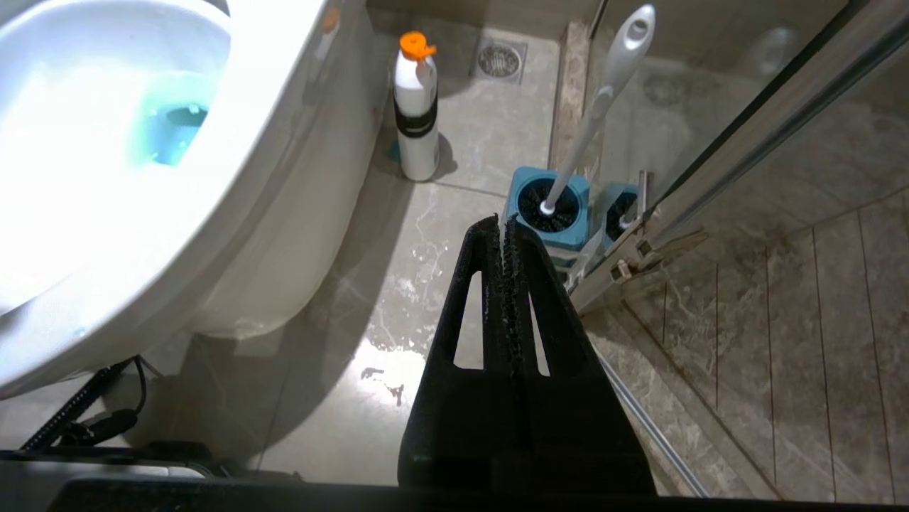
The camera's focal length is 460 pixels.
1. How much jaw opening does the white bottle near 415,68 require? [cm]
5.6
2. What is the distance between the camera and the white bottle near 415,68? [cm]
55.1
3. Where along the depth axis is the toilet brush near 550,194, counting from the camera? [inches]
22.2
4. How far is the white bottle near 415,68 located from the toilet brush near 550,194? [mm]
223
